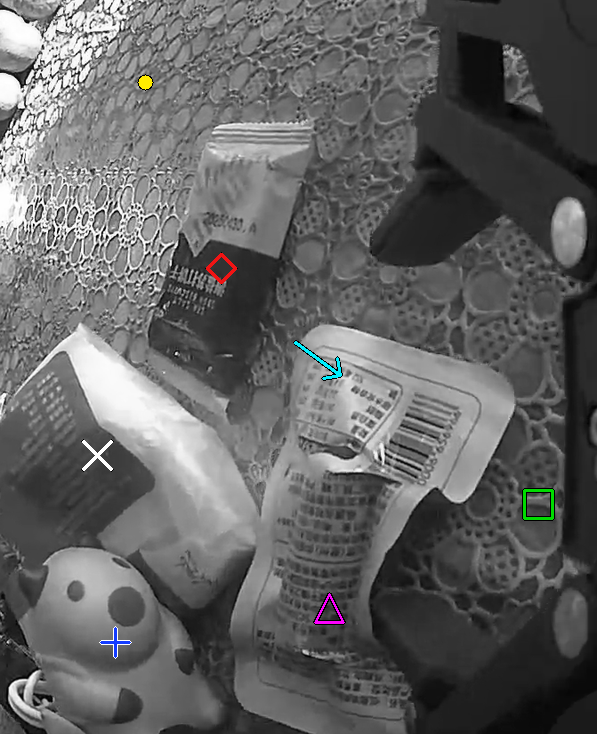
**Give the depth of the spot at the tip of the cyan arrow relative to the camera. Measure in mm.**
177

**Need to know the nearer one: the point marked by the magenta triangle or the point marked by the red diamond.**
point marked by the magenta triangle

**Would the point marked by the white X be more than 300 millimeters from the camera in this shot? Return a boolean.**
false

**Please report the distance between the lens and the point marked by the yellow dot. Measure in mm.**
288

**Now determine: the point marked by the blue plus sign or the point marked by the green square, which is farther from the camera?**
point marked by the blue plus sign

